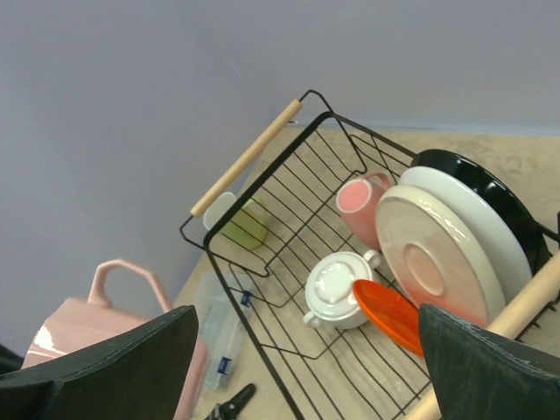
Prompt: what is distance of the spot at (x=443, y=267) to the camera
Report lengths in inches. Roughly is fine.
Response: 16 inches

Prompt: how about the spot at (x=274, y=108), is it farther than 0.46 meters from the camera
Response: Yes

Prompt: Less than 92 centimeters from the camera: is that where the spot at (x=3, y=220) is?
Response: Yes

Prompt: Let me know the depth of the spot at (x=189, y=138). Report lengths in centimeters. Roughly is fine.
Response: 84 centimeters

